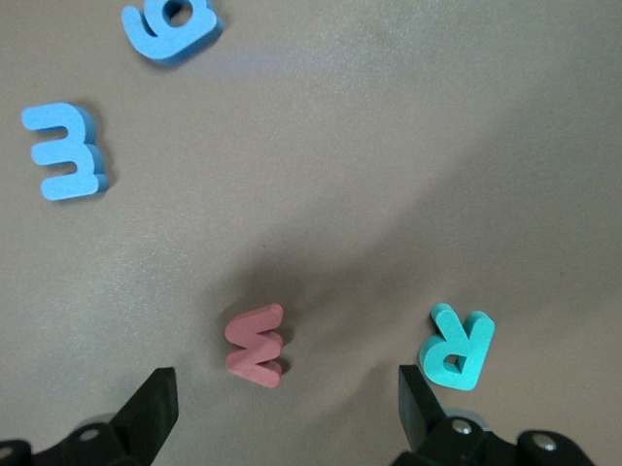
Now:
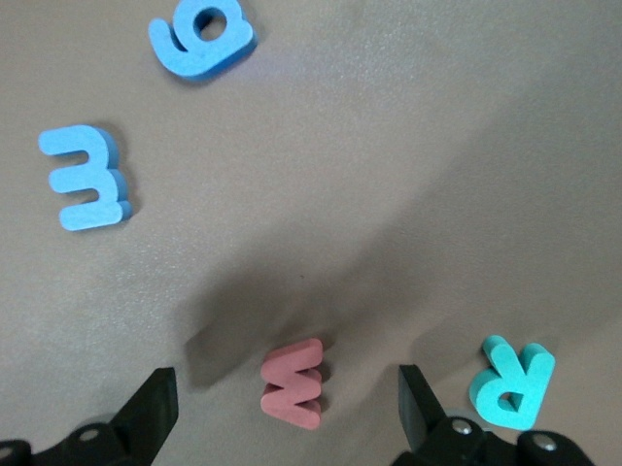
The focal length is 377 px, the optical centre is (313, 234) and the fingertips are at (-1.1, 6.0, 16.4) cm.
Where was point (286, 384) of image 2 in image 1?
[248, 345]
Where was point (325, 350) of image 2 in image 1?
[284, 315]
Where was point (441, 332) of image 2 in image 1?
[395, 302]
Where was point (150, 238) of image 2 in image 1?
[124, 209]
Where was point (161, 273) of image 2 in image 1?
[135, 241]
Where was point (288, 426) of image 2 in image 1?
[250, 384]
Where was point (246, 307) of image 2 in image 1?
[213, 273]
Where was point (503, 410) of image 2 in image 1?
[448, 371]
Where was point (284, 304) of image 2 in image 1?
[247, 271]
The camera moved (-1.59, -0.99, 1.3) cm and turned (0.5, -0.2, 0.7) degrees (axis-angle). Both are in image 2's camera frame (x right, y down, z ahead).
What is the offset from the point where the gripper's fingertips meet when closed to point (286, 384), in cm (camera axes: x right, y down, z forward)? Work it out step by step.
Match in image 1: (248, 345)
Lens distortion: small
Corrected for the turn = (248, 345) rotated by (-0.5, 0.2, -0.7) degrees = (251, 349)
Disparity in x = 251 − 286 = -35 px
Pixels from centre = 251 − 313 = -62 px
Depth = (focal length × move right − pixels from centre × move ahead) ÷ disparity = (377 × (-1.59) − (-62) × 1.3) ÷ (-35) = (-599.43 − (-80.6)) ÷ (-35) = -518.83 ÷ (-35) = 14.8 cm
Right of the camera = (x − centre x) × depth ÷ focal length = (286 − 313) × 14.8 ÷ 377 = -1.1 cm
Down from the camera = (y − centre y) × depth ÷ focal length = (384 − 234) × 14.8 ÷ 377 = 5.9 cm
Offset = (right, down, depth) − fingertips = (-1.1, 5.9, 14.8) − (-1.1, 6.0, 16.4) = (0.0, -0.1, -1.6) cm
Is that point where the fingertips would close? yes
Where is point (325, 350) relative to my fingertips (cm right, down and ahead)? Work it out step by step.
Match in image 1: (284, 315)
Lens distortion: small
Corrected for the turn = (284, 315) rotated by (-0.5, 0.2, -0.7) degrees = (286, 319)
Disparity in x = 286 − 325 = -39 px
Pixels from centre = 286 − 313 = -27 px
Depth = (focal length × move right − pixels from centre × move ahead) ÷ disparity = (377 × (-1.59) − (-27) × 1.3) ÷ (-39) = (-599.43 − (-35.1)) ÷ (-39) = -564.33 ÷ (-39) = 14.5 cm
Right of the camera = (x − centre x) × depth ÷ focal length = (325 − 313) × 14.5 ÷ 377 = 0.5 cm
Down from the camera = (y − centre y) × depth ÷ focal length = (350 − 234) × 14.5 ÷ 377 = 4.5 cm
Offset = (right, down, depth) − fingertips = (0.5, 4.5, 14.5) − (-1.1, 6.0, 16.4) = (1.6, -1.5, -1.9) cm
Is that point where the fingertips would close? maybe
